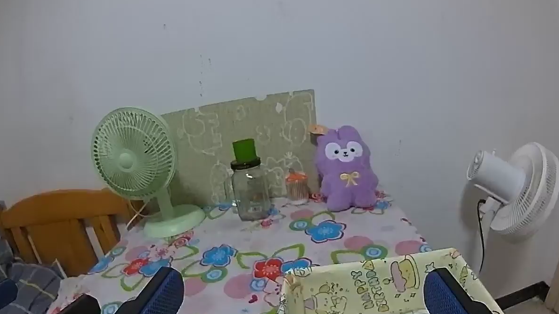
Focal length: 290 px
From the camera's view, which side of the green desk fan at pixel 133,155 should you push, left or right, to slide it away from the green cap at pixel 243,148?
right
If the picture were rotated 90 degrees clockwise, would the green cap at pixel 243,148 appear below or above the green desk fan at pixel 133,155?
below
